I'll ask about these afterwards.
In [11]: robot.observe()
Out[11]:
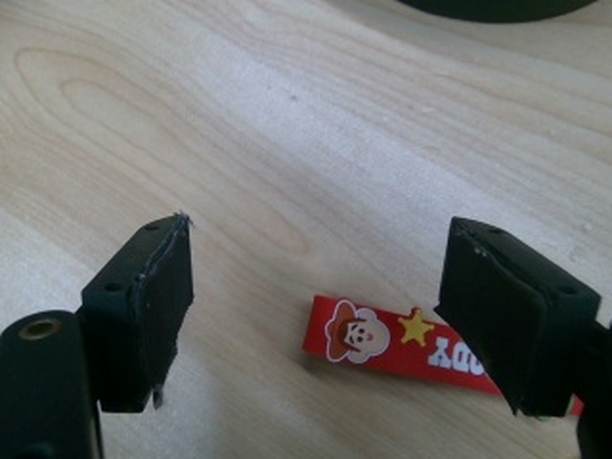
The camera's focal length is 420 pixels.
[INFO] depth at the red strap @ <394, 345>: 4.6 inches.
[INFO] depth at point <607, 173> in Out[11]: 5.6 inches.
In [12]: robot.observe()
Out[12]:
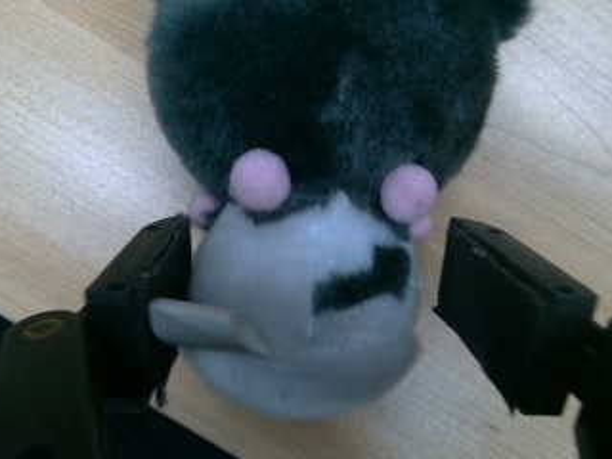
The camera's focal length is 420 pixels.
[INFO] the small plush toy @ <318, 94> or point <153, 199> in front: The small plush toy @ <318, 94>.
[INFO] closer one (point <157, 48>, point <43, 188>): Point <157, 48>.
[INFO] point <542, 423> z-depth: 5.1 inches.
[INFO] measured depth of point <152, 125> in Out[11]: 5.5 inches.
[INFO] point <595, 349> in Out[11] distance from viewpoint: 2.7 inches.
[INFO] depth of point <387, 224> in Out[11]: 5.4 inches.
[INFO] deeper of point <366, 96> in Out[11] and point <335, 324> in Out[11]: Point <366, 96> in Out[11].
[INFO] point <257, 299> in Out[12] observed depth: 2.5 inches.
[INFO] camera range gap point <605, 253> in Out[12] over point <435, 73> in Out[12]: 1.8 inches.
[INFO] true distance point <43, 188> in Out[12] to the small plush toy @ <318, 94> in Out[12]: 4.0 inches.
